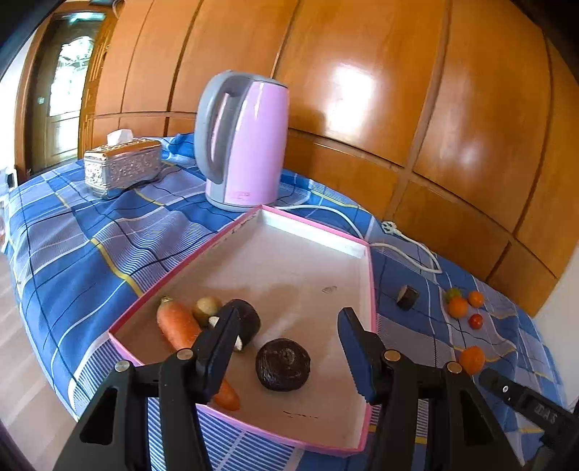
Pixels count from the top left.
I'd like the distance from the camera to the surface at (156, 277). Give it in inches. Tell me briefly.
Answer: The z-distance from the camera to the surface at (156, 277) is 8.0in.
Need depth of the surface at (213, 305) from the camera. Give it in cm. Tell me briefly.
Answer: The camera is separated from the surface at (213, 305) by 17.3cm.
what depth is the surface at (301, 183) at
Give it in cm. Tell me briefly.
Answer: The surface at (301, 183) appears at a camera distance of 52.2cm.
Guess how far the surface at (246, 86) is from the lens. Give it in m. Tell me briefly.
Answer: The distance from the camera to the surface at (246, 86) is 0.267m.
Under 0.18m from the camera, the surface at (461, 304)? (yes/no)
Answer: no
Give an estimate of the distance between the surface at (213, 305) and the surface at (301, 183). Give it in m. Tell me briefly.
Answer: Going straight from the surface at (213, 305) to the surface at (301, 183) covers 0.419m.
